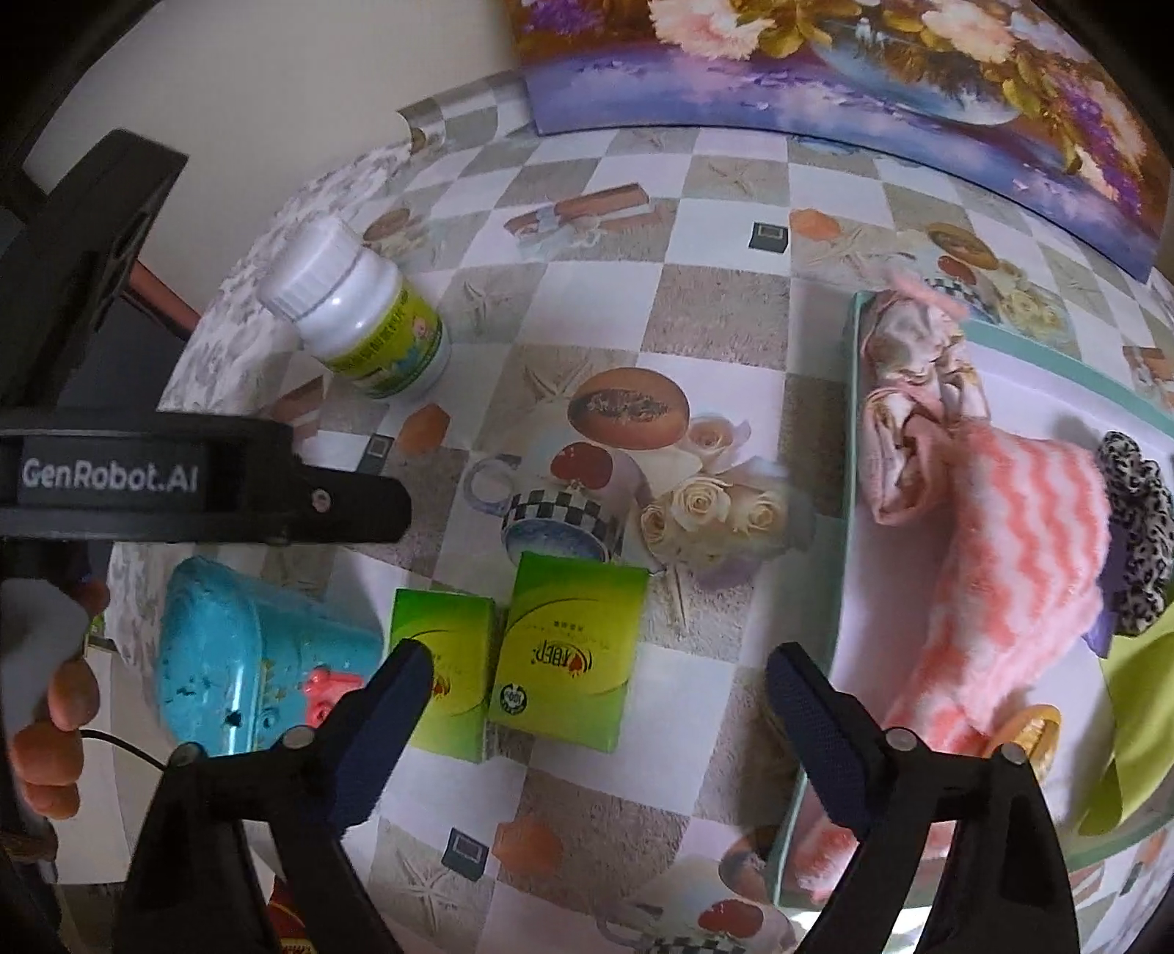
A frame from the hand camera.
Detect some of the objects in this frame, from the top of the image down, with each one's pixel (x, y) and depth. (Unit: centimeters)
white pill bottle: [350, 306]; 15.5 cm
green box: [457, 630]; 15.6 cm
green box: [565, 663]; 14.2 cm

